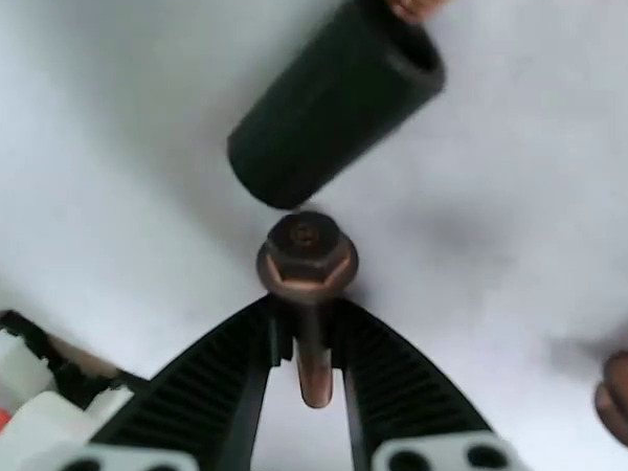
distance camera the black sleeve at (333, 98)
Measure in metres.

The black sleeve at (333, 98) lies at roughly 0.08 m from the camera.

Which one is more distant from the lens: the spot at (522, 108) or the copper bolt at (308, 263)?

Of the pair the spot at (522, 108) and the copper bolt at (308, 263), the one farther out is the copper bolt at (308, 263).

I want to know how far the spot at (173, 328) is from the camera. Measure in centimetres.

The camera sees the spot at (173, 328) at a depth of 15 cm.

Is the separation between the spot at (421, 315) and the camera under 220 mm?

Yes.

